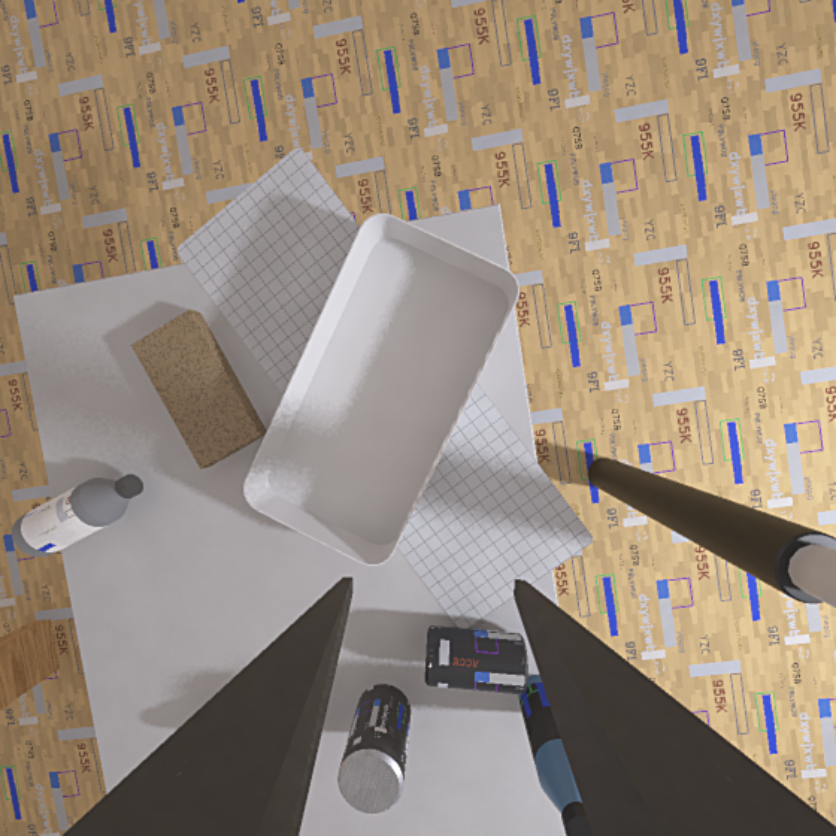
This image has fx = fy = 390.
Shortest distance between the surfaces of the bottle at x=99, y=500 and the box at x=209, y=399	8 centimetres
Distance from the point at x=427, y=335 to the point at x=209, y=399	30 centimetres
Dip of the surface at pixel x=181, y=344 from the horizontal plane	0 degrees
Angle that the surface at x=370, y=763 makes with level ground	2 degrees
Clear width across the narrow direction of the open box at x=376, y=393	20 centimetres
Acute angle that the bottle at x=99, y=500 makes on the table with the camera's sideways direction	27 degrees
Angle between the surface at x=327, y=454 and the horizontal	0 degrees
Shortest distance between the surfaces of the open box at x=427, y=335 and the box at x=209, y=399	2 centimetres
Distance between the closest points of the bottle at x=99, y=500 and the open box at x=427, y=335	16 centimetres
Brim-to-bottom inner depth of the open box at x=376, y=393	6 centimetres
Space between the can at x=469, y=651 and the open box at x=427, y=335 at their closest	11 centimetres
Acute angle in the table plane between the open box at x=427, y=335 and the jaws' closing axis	65 degrees
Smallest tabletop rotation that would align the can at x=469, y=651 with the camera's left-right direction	3 degrees
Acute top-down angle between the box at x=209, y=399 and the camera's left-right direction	61 degrees
